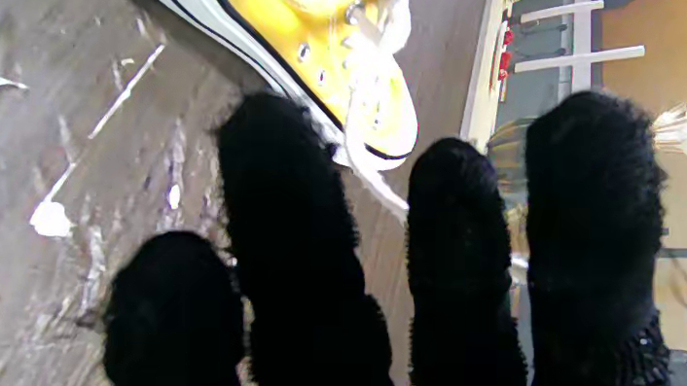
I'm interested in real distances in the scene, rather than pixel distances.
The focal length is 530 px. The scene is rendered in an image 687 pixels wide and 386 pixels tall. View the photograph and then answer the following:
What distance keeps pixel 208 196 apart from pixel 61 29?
93mm

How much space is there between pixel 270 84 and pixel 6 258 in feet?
0.550

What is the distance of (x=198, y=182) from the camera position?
0.262 metres

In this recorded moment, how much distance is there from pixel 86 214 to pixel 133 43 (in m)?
0.072

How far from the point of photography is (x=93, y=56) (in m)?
0.211

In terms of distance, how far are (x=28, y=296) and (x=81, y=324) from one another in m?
0.022

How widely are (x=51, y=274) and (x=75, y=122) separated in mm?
52

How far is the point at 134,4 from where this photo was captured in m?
0.232

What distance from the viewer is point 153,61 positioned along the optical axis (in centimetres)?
23.8

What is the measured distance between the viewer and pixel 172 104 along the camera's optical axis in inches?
9.77

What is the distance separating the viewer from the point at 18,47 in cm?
18.3

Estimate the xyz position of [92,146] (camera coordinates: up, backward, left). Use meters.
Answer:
(0.015, -0.208, 0.087)

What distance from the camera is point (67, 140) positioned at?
19.7cm

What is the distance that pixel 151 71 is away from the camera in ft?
0.781

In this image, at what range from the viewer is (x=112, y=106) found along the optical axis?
217 mm

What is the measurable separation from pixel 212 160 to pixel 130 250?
0.220ft

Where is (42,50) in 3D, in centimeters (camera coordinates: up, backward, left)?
(4.4, -19.1, 9.3)

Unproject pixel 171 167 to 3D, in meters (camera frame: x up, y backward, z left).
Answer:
(0.010, -0.245, 0.072)
